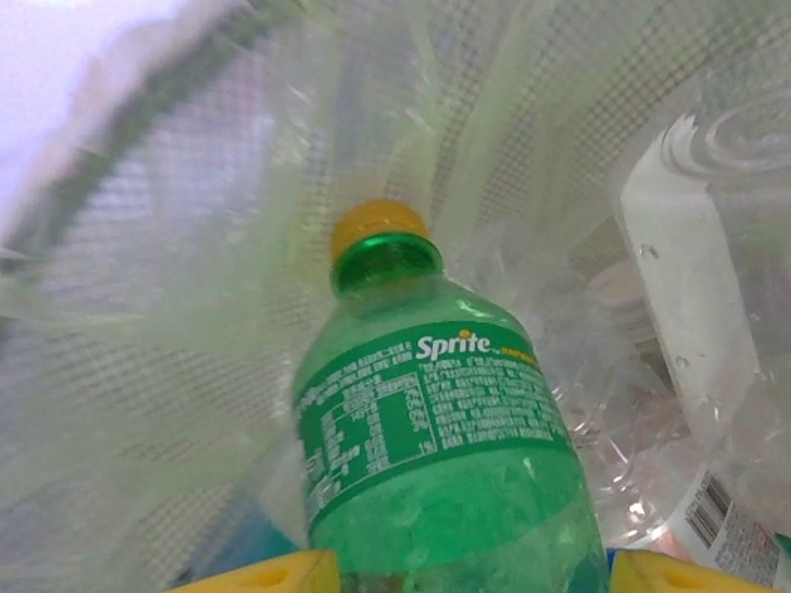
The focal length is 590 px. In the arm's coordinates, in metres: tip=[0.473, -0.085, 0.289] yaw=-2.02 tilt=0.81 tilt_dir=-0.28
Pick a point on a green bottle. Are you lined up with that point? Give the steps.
Green bottle: pixel (435, 433)
Going straight down, the gripper lands at: (476, 541)
Gap right in the image ~ -0.008 m
Gap up in the image ~ 0.018 m
Image right, in the arm's axes = (cos(yaw), sin(yaw)) = (cos(-2.02), sin(-2.02)) = (-0.434, -0.901)
Image up, in the arm's axes = (-sin(yaw), cos(yaw)) = (0.901, -0.434)
Move = gap right * image right + gap up * image up = -0.008 * (-0.434, -0.901) + 0.018 * (0.901, -0.434) = (0.020, -0.001) m
Target = tip + move = (0.473, -0.085) + (0.020, -0.001) = (0.493, -0.086) m
Distance to move = sqrt(0.020**2 + (-0.001)**2) = 0.02002 m
Lined up (within 0.02 m)? 0.02002 >= 0.02, so no
